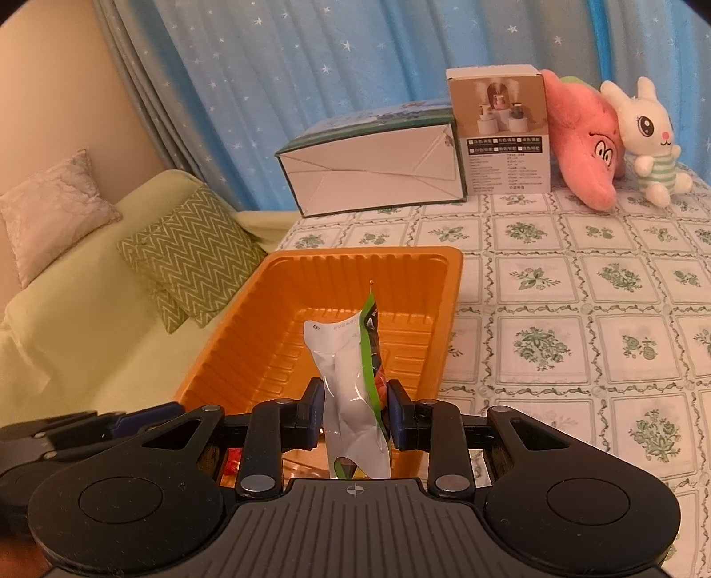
If you measured straight from the tray at (x=311, y=262) to the pouch at (x=351, y=383) with a ruler, what would you get? No need to be exact.
9 in

If you measured straight from the spot at (x=358, y=173) to the spot at (x=373, y=382) with a ruler, what would you get? No need to be exact.
16 in

If you measured straight from the spot at (x=377, y=456) to the spot at (x=496, y=376) with a ruler, what would you get? No need to be exact.
7 in

If you measured straight from the spot at (x=502, y=306) to the spot at (x=463, y=144) with a ruler, what would you get? No need to be exact.
10 in

Find the depth of the pouch at (x=351, y=383). No need to be exact.
5 in

what is distance of the tray at (x=311, y=262) to the camera
No need to be exact.
14 in

The spot at (x=463, y=144) — depth? No need to be exact.
16 in

